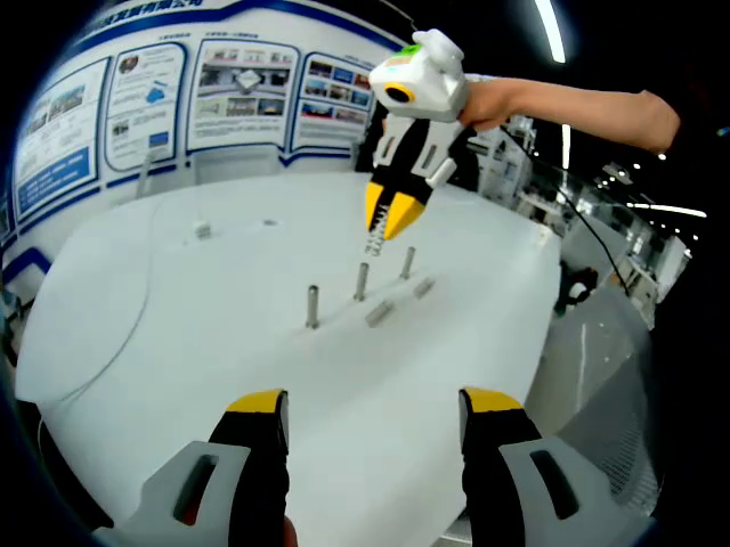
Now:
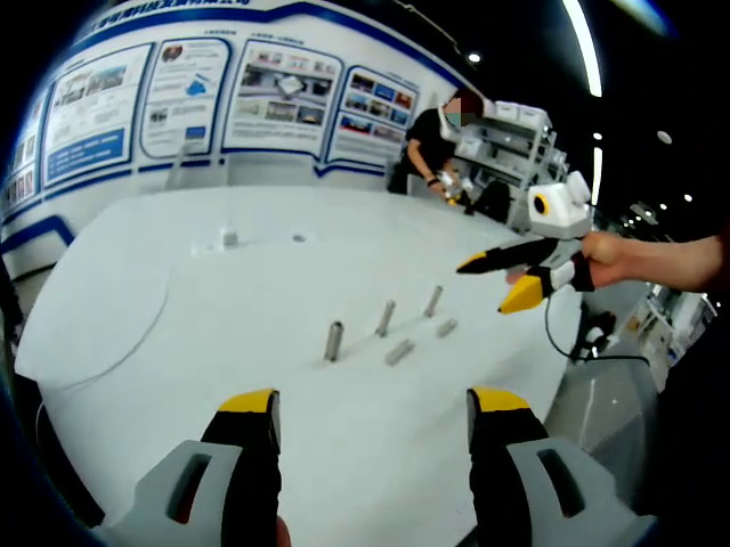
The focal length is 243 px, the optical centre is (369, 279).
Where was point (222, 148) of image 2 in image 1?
[187, 151]
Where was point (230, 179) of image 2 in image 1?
[198, 179]
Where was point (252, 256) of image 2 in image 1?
[226, 244]
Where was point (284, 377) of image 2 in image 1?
[269, 352]
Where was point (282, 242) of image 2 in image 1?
[253, 228]
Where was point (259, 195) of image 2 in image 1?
[227, 189]
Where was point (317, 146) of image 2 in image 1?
[280, 136]
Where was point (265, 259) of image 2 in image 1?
[238, 245]
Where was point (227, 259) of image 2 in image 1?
[202, 250]
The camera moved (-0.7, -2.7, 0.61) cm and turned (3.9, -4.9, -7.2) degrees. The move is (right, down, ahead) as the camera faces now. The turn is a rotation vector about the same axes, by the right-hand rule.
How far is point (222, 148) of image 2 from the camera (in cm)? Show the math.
In image 1: (187, 151)
Lens distortion: too large to triangulate
Depth by eye ≈ 152.1 cm
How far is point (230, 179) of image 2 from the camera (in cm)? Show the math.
In image 1: (198, 179)
Lens distortion: too large to triangulate
Depth by eye ≈ 84.7 cm
